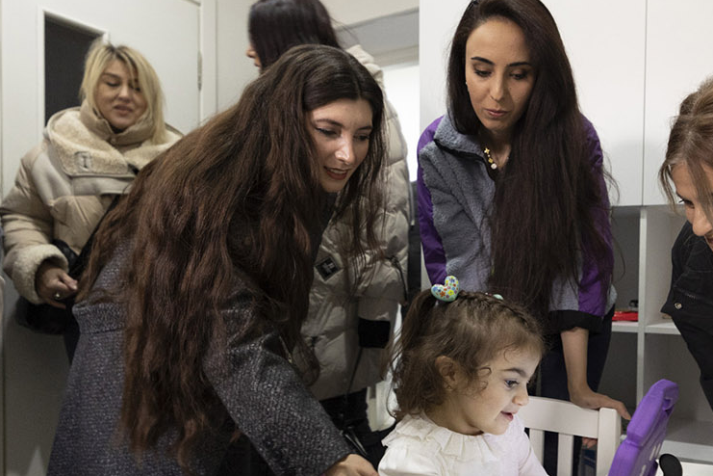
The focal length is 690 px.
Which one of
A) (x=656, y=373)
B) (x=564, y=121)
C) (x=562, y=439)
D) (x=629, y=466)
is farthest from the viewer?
(x=656, y=373)

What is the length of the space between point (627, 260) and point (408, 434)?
1.68 metres

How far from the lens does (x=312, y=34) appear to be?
2061mm

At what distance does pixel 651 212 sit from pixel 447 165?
770mm

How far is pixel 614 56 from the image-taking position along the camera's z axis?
6.85 ft

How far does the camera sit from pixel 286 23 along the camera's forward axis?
2.05m

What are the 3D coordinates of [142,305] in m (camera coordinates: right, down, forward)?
(-0.33, 0.11, 1.17)

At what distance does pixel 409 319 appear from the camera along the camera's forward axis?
1180mm

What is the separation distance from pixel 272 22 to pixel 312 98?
0.86m

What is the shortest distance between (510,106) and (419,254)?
3.09ft

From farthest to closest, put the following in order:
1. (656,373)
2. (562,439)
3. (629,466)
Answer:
(656,373) → (562,439) → (629,466)

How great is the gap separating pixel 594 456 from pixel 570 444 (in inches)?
13.0

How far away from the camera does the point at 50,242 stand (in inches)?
94.8

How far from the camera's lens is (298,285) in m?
1.25

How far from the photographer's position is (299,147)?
126 cm

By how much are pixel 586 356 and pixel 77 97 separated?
204 centimetres

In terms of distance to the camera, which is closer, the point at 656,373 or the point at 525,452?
the point at 525,452

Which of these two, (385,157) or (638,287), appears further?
(638,287)

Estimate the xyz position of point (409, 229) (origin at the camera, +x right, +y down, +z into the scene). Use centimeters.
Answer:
(19, -2, 229)

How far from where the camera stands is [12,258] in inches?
90.2

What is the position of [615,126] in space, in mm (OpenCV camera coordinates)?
(816, -350, 2087)

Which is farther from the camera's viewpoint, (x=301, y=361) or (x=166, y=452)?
(x=301, y=361)

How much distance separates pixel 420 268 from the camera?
95.6 inches
